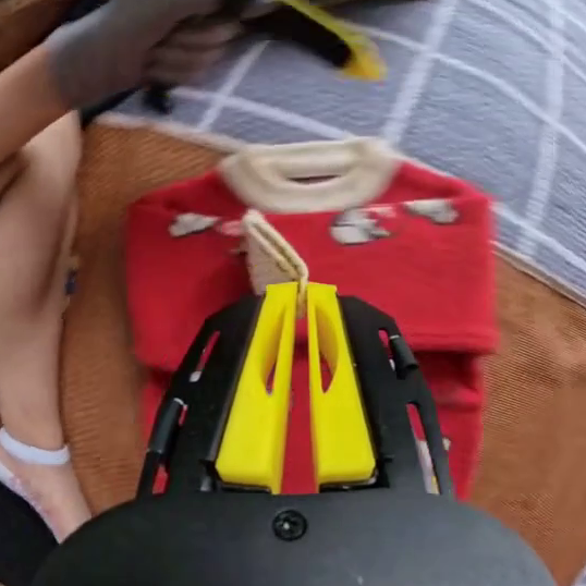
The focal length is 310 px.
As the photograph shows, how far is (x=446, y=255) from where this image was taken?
12.27 inches

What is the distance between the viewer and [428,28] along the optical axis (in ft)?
1.08

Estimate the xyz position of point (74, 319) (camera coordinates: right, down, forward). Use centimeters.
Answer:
(-31.0, 3.7, 37.3)

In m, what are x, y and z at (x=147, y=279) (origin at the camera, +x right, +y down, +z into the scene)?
(-0.166, -0.016, 0.328)

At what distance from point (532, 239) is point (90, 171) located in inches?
24.26

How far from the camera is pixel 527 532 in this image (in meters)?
0.31

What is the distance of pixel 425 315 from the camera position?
306 millimetres

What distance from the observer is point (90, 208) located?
14.68 inches

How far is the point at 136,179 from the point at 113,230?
0.238ft

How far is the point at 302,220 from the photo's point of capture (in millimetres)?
329

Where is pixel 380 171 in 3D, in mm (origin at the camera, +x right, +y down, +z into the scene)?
(94, -133, 310)

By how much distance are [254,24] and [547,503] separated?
0.86 meters

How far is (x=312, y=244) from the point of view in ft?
1.08

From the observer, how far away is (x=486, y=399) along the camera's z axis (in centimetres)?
32.2

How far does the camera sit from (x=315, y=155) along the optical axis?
0.32 m

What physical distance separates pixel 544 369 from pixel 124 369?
0.55m

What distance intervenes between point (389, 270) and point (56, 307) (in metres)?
0.43

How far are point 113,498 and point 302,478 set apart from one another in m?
0.29
